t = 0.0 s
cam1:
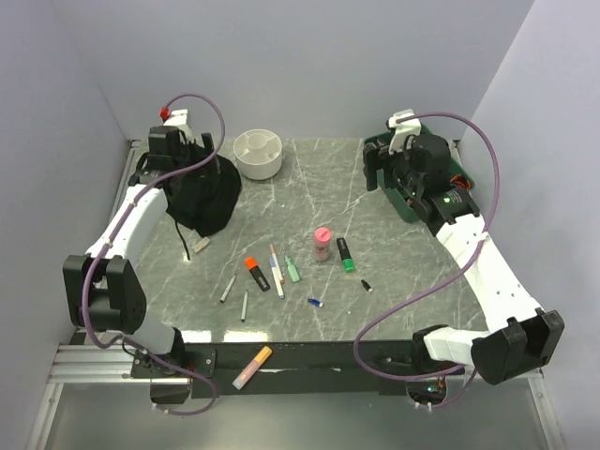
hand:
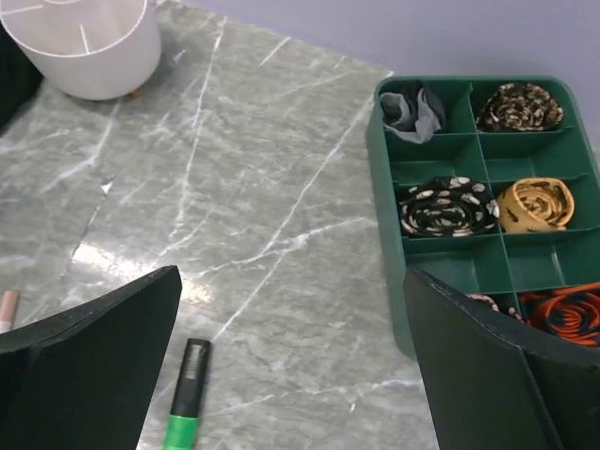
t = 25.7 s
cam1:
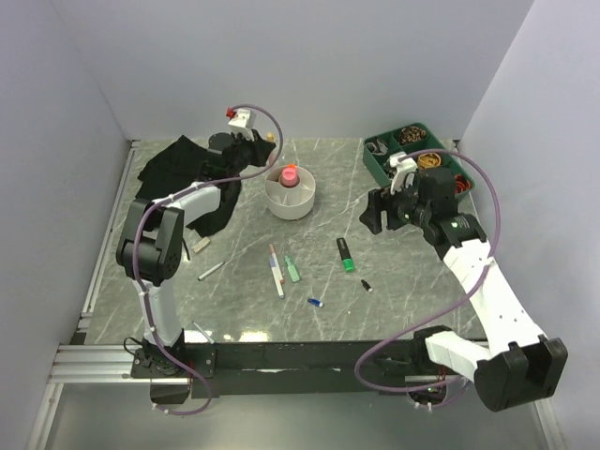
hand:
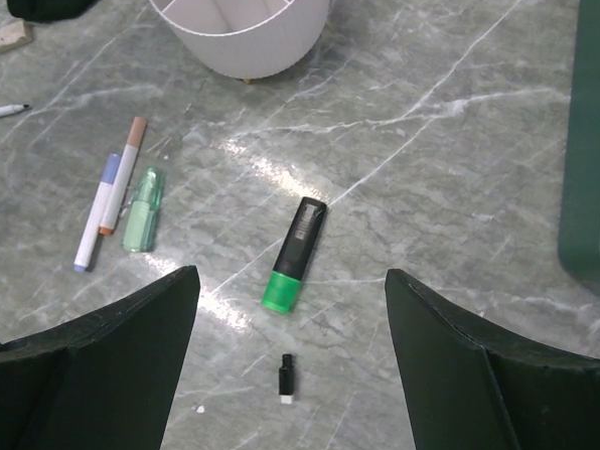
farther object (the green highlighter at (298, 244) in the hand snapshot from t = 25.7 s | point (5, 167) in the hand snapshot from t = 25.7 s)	Point (5, 167) in the hand snapshot from t = 25.7 s
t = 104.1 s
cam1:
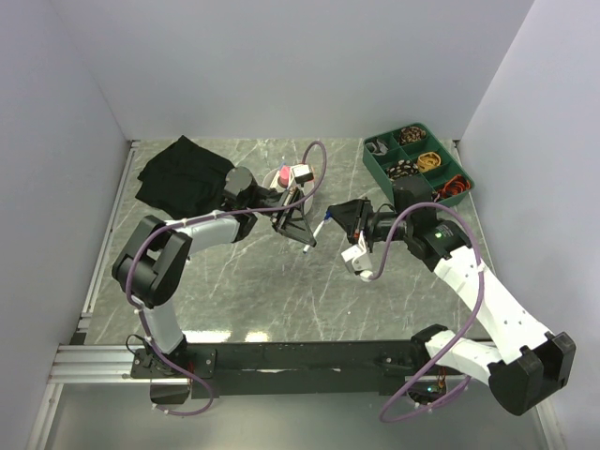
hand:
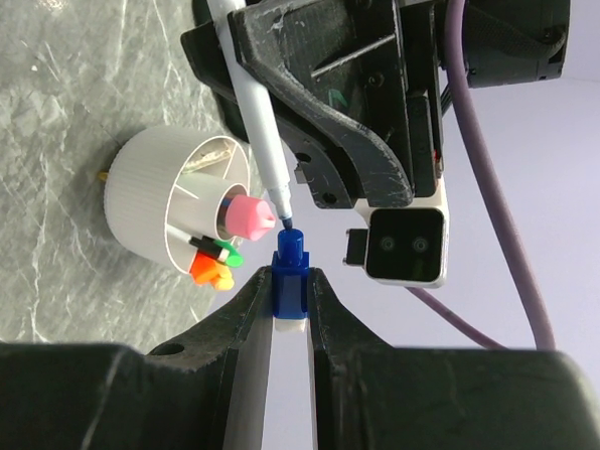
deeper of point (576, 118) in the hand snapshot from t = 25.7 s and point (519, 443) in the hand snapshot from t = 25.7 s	Point (576, 118) in the hand snapshot from t = 25.7 s
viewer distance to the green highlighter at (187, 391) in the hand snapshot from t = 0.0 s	38.4cm
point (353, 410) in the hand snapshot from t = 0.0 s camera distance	40.5cm
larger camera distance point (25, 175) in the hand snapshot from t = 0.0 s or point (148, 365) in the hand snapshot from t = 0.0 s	Point (25, 175) in the hand snapshot from t = 0.0 s
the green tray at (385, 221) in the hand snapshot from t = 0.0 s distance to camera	42.8cm
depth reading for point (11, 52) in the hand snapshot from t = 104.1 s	28.9cm
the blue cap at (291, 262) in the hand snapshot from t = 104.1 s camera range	13.5cm
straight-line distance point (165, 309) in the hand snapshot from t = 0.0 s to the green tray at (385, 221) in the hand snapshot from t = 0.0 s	32.5cm
